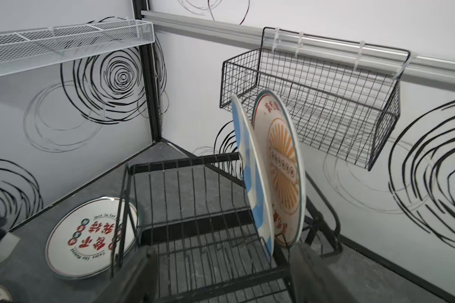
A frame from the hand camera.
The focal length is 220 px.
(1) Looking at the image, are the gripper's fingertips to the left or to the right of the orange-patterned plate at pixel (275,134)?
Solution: left
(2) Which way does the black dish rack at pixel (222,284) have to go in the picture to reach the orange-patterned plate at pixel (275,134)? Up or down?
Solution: up
